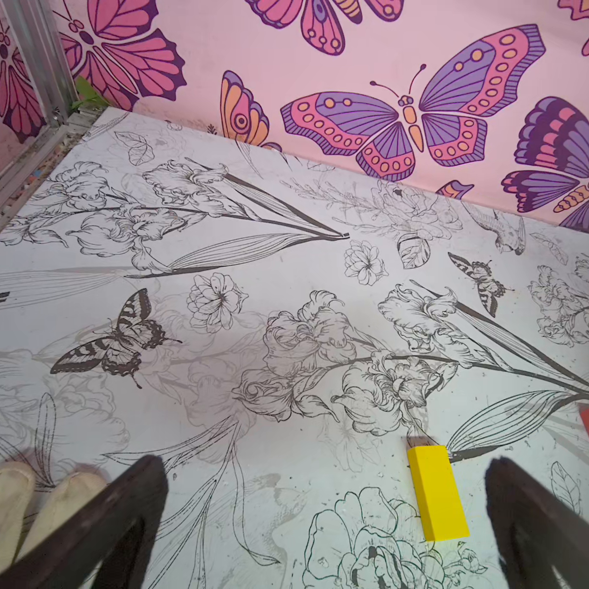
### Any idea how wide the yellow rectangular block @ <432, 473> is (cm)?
3.4

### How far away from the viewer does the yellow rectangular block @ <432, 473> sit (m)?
0.267

